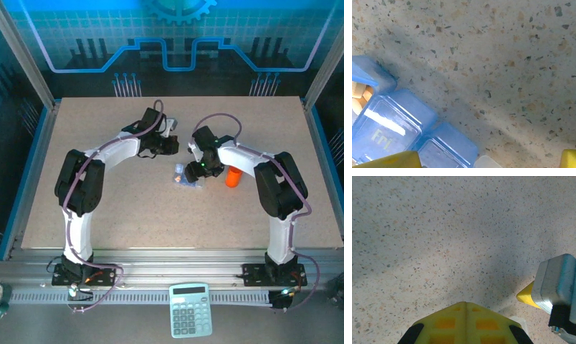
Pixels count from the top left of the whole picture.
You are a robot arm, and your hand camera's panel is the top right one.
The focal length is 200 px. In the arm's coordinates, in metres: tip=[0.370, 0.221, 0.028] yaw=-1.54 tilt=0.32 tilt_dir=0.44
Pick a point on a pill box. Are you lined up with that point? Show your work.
Pill box: at (403, 129)
Going straight down, the gripper lands at: (493, 142)
Error right in the picture: about -0.040 m
Error up in the picture: about 0.013 m
Picture right, in the arm's axes = (cos(yaw), sin(yaw)) = (cos(-1.54), sin(-1.54)) = (0.031, -1.000)
Picture up, in the arm's axes = (-sin(yaw), cos(yaw)) = (1.000, 0.031)
Move = error right * picture right + error up * picture up = -0.040 * (0.031, -1.000) + 0.013 * (1.000, 0.031) = (0.012, 0.040) m
New position = tip + move = (0.370, 0.221) + (0.012, 0.040) = (0.382, 0.261) m
Distance to move = sqrt(0.012^2 + 0.040^2) = 0.042 m
Lined up (within 0.02 m)? 0.042 >= 0.02, so no
